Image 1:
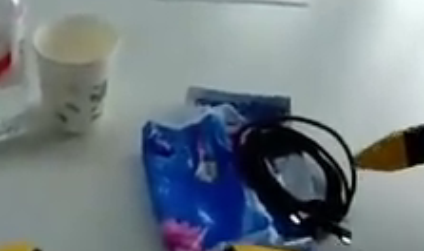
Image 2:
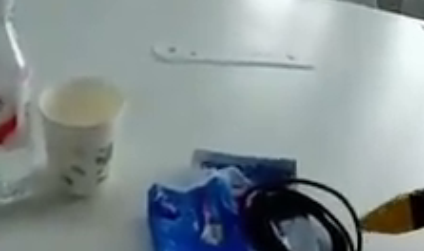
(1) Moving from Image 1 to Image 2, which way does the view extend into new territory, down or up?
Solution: up
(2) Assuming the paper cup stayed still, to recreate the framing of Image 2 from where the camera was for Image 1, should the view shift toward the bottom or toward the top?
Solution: toward the top
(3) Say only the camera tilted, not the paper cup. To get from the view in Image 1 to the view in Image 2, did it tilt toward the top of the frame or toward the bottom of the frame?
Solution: toward the top of the frame
